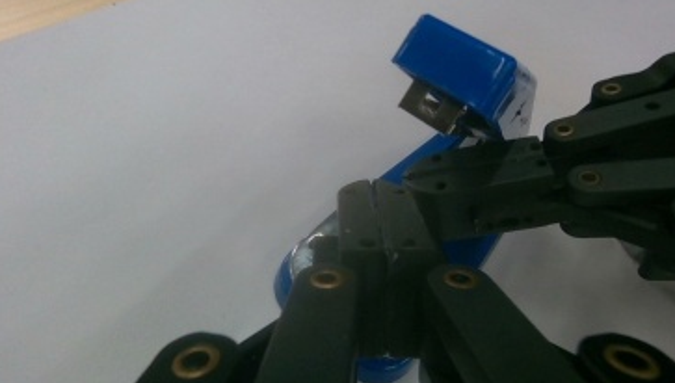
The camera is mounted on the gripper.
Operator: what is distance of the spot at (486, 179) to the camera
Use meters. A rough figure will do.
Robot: Its depth is about 0.11 m.
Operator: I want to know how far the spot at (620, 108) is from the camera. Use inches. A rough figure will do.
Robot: 5 in.
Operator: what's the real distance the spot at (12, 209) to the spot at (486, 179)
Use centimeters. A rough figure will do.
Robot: Best guess: 18 cm.
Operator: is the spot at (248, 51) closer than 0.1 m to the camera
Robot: nope
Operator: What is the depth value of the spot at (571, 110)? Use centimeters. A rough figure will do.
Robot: About 25 cm.
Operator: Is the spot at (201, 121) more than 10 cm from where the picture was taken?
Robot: yep
